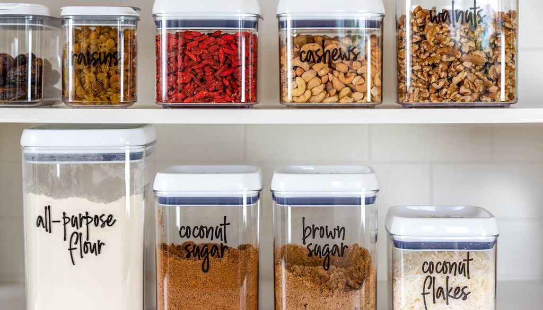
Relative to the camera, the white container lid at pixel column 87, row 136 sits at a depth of 0.938 m.
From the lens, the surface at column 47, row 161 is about 0.943 m away.
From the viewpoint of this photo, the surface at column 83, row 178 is 0.941 m away.
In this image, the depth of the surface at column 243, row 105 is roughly 0.952 m.
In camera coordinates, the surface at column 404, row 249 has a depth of 0.932 m.
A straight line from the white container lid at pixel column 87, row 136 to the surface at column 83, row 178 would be 0.045 m long.
